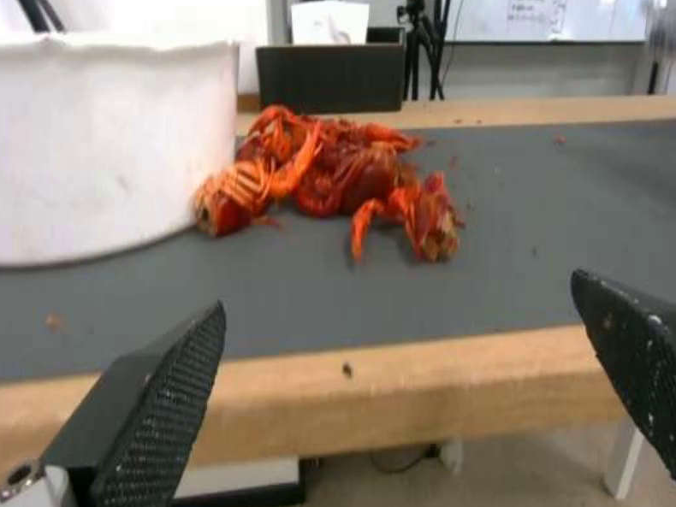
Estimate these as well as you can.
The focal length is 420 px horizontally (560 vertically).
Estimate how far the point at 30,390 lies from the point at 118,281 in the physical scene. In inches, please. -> 2.8 in
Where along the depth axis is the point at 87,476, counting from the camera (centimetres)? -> 6.7 cm
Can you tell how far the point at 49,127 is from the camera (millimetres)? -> 210 mm
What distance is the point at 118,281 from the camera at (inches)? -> 8.9 in
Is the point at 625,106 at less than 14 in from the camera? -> no
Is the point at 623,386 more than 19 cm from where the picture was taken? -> no
